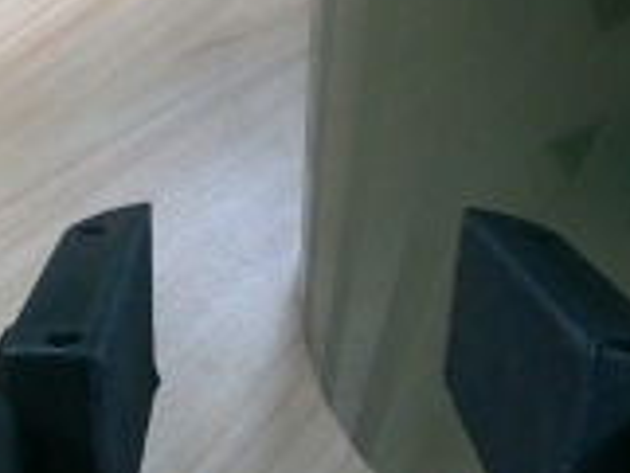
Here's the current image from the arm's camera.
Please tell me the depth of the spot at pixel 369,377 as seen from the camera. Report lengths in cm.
approx. 19.6 cm
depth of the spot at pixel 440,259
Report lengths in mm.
approx. 153 mm
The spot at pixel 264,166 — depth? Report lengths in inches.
approx. 10.7 in
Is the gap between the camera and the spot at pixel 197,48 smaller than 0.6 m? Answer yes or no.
yes
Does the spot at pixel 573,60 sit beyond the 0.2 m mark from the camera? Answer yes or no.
no
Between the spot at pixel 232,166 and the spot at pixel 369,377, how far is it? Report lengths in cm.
approx. 9.9 cm
